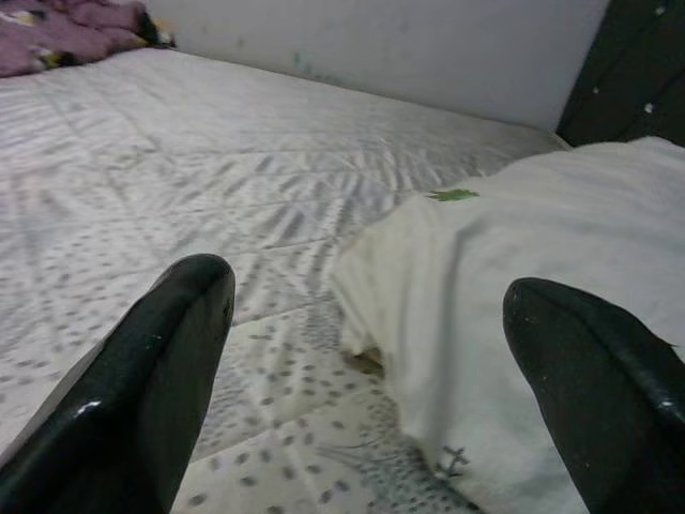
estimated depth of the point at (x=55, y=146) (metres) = 0.60
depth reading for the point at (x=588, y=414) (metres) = 0.07
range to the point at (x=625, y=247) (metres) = 0.28
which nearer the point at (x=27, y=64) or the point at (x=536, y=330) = point at (x=536, y=330)
